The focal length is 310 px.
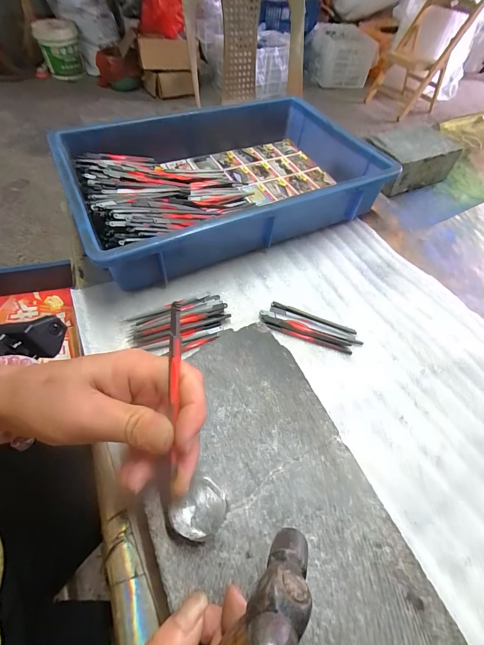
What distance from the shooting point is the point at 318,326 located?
1.184 ft

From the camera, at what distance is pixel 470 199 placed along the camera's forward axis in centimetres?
56.3

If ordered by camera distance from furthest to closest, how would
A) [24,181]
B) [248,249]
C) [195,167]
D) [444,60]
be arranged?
[444,60] > [24,181] > [195,167] > [248,249]

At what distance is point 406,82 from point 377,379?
270.9 cm

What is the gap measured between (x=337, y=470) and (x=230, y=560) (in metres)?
0.094

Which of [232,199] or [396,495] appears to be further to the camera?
[232,199]

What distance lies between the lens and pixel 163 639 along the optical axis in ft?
0.476

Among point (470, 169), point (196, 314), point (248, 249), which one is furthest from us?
point (470, 169)

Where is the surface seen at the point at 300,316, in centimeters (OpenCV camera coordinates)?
(6.9, -0.7, 36.7)

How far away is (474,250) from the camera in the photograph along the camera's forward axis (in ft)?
1.537

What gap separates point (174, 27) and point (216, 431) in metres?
2.606

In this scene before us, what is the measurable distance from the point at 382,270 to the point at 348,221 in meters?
0.106

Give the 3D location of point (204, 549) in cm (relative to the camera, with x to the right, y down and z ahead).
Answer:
(-2.4, 14.5, 19.7)

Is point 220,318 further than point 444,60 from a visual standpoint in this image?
No

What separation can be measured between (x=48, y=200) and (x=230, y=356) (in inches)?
56.23

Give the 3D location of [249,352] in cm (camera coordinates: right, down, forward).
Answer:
(0.7, 2.7, 27.7)

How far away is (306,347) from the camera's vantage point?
1.150 feet

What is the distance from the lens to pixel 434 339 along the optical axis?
1.175 feet

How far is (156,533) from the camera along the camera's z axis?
0.658 feet

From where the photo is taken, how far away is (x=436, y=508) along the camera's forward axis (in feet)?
0.867

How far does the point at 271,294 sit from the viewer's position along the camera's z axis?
388mm

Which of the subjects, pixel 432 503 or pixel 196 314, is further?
pixel 196 314

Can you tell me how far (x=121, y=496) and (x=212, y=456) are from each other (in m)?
0.097
